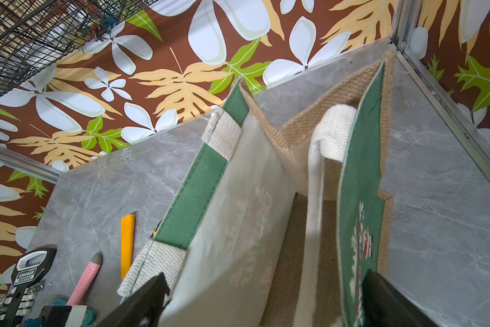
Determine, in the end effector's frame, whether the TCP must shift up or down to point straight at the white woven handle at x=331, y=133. Up.
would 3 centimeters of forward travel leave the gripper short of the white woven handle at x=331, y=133 Yes.
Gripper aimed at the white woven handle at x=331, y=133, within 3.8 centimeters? No.
